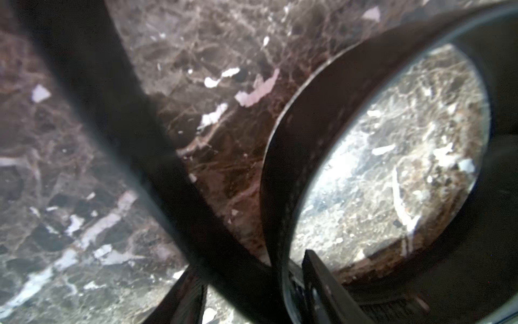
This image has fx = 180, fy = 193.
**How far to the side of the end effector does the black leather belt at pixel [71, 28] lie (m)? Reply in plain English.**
Compared with the fingertips, the black leather belt at pixel [71, 28] sits off to the side by 0.061 meters left.

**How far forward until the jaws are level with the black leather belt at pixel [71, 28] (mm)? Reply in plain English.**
Looking down the gripper's axis, the fingertips are behind the black leather belt at pixel [71, 28] by 9 millimeters.

